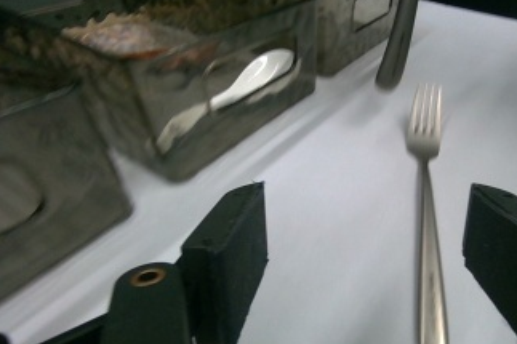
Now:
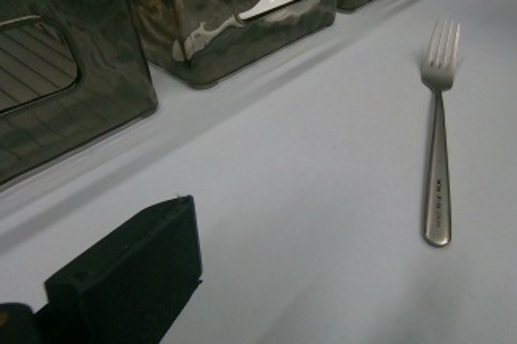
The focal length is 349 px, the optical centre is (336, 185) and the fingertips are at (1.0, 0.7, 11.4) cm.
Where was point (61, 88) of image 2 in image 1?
[21, 223]
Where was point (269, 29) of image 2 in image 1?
[247, 111]
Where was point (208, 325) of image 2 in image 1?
out of view
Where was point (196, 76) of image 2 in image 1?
[172, 170]
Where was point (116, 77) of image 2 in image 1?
[86, 187]
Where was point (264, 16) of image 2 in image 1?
[241, 100]
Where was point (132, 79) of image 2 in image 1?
[104, 184]
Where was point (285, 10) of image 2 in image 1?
[262, 91]
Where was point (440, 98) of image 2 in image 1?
[426, 169]
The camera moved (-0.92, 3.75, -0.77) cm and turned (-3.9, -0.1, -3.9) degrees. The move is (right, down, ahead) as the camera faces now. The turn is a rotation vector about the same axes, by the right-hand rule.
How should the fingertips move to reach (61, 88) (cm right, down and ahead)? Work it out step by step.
In image 1: (21, 223)
Lens distortion: small
Without the rotation = (21, 223) rotated by (3.9, 0.1, 3.9) degrees = (22, 178)
Parallax in y = 178 − 88 = 90 px
Pixels from centre = 178 − 185 = -7 px
Depth = (focal length × move down − pixels from centre × move ahead) / parallax = (349 × 3.75 − (-7) × (-0.77)) / 90 = (1308.75 − 5.39) / 90 = 1303.36 / 90 = 14.5 cm
Right of the camera ≈ -11.6 cm
Down from the camera ≈ -4.1 cm
From the fingertips = (right, down, depth) − fingertips = (-11.6, -4.1, 14.5) − (1.0, 0.7, 11.4) = (-12.6, -4.8, 3.1) cm
Is that point where the fingertips would close? no
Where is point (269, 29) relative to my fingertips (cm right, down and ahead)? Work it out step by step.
In image 1: (247, 111)
Lens distortion: small
Without the rotation = (247, 111) rotated by (3.9, 0.1, 3.9) degrees = (252, 80)
Parallax in y = 80 − 29 = 51 px
Pixels from centre = 80 − 185 = -105 px
Depth = (focal length × move down − pixels from centre × move ahead) / parallax = (349 × 3.75 − (-105) × (-0.77)) / 51 = (1308.75 − 80.85) / 51 = 1227.9 / 51 = 24.1 cm
Right of the camera = (x − centre x) × depth / focal length = (269 − 336) × 24.1 / 349 = -4.6 cm
Down from the camera = (y − centre y) × depth / focal length = (29 − 185) × 24.1 / 349 = -10.8 cm
From the fingertips = (right, down, depth) − fingertips = (-4.6, -10.8, 24.1) − (1.0, 0.7, 11.4) = (-5.6, -11.5, 12.7) cm
Is that point where the fingertips would close? no
